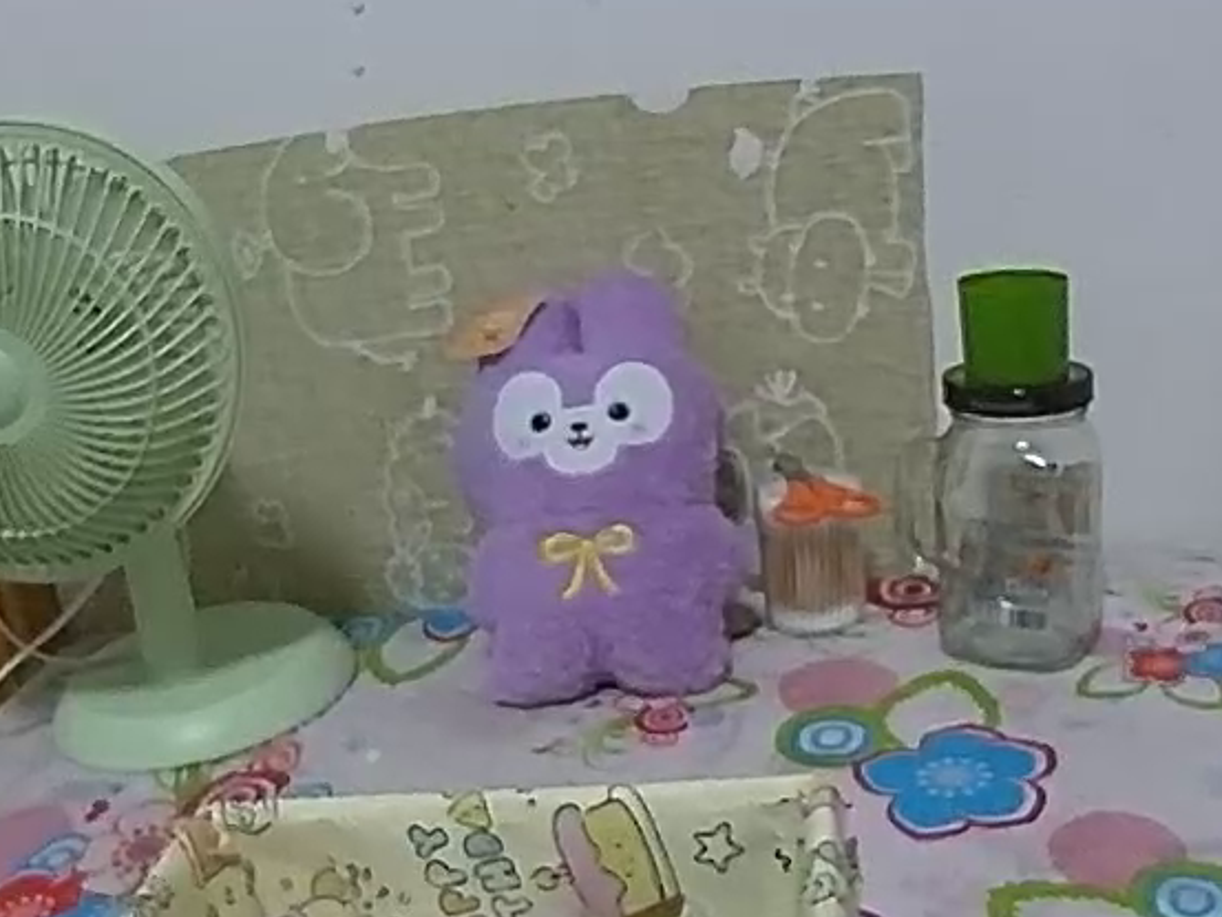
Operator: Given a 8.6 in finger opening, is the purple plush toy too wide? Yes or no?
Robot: no
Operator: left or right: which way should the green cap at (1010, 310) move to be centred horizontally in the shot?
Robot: left
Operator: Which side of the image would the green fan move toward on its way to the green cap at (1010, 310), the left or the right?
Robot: right
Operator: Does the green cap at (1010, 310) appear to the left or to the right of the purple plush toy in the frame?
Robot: right
